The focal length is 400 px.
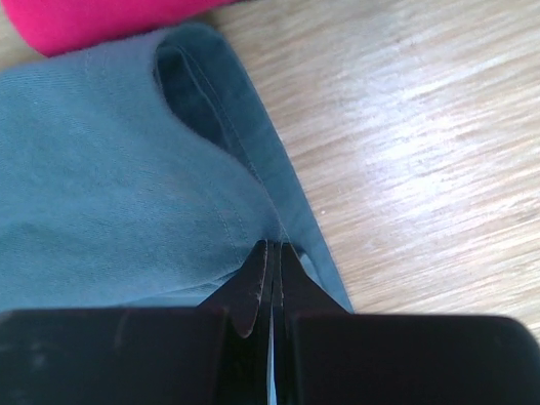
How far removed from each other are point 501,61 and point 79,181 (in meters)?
0.171

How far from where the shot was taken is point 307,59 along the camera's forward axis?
158 mm

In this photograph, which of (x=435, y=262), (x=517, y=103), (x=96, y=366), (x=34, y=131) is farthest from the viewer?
(x=435, y=262)

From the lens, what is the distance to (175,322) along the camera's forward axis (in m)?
0.035

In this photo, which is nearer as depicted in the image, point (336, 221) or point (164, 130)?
point (164, 130)

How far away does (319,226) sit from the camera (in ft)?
0.604

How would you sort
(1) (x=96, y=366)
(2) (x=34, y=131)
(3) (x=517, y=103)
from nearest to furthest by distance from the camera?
(1) (x=96, y=366), (2) (x=34, y=131), (3) (x=517, y=103)

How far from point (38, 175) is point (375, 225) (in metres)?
0.140

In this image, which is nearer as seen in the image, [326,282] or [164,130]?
[164,130]

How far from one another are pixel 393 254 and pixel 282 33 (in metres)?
0.111

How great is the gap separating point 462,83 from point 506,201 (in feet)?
0.195

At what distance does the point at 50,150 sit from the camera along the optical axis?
146mm

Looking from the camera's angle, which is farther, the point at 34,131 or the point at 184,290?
the point at 184,290

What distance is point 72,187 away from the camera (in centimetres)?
15.2

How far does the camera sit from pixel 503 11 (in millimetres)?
150

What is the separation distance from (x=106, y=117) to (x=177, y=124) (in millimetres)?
24

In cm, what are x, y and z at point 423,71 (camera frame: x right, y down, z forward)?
(6.2, -5.3, 15.9)

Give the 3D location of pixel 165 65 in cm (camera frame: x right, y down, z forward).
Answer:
(-3.9, -5.1, 15.0)

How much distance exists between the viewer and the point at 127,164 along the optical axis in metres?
0.146

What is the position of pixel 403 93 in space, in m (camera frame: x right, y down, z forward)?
(0.055, -0.044, 0.162)

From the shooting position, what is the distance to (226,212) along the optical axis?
0.506 feet

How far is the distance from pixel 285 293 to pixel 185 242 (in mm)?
76

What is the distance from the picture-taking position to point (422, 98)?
0.534 ft
